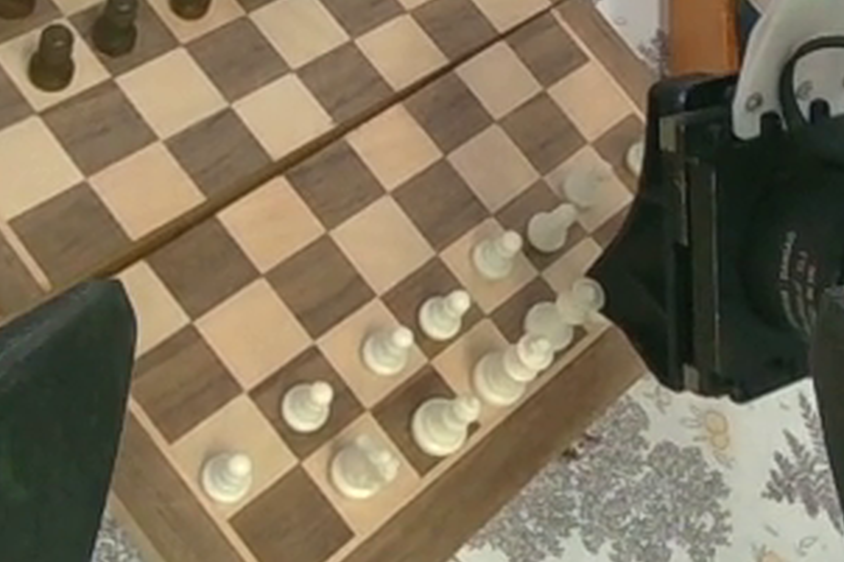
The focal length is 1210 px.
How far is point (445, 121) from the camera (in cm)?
48.4
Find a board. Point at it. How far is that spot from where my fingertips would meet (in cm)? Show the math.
Where the fingertips would meet: at (477, 313), depth ≈ 14.9 cm
Board: at (319, 258), depth ≈ 43.5 cm
Forward = object depth - fingertip depth = 43.5 - 14.9 = 28.6 cm
Right of the fingertips ≈ -6.1 cm
Down from the fingertips ≈ 1.6 cm
Total distance = √(forward² + right² + down²) = √(28.6² + (-6.1)² + 1.6²) = 29.3 cm
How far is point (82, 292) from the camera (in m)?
0.136
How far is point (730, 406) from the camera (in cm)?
50.5
